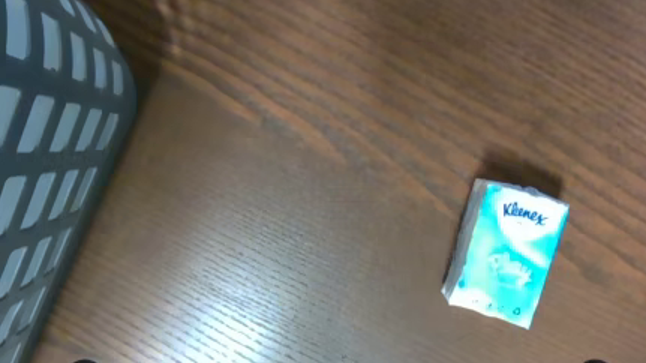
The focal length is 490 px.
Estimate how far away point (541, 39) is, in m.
0.290
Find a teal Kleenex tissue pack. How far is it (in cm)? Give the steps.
Pixel: (514, 218)
Opposite edges: (484, 314), (524, 188)
Apparent size = sqrt((524 - 484)^2 + (314 - 188)^2) = 132 px
True size ≈ 7.4 cm
Depth = focal length * true size / apparent size = 490 * 7.4 / 132 = 27.5 cm
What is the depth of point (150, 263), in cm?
31.3
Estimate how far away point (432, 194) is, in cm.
30.2
